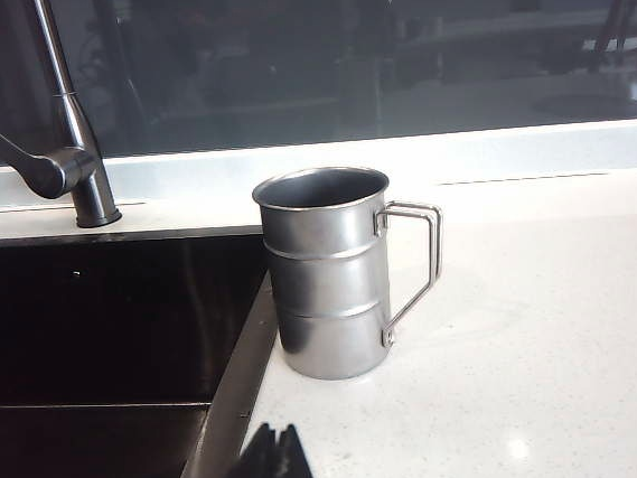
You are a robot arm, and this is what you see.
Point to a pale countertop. <545, 350>
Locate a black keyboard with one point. The camera can't see the black keyboard from here.
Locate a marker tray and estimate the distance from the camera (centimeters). The camera can't see the marker tray from here.
